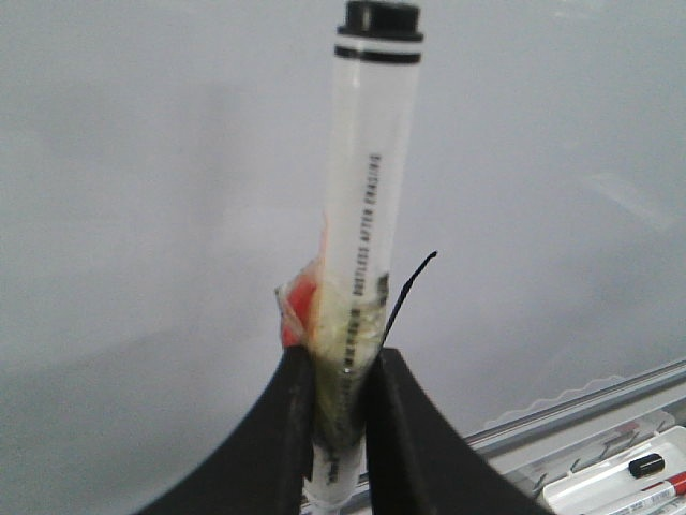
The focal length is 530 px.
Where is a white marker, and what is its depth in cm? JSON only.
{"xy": [379, 40], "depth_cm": 8.6}
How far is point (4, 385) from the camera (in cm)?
15.5
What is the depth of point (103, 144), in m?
0.132
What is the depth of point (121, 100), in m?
0.129
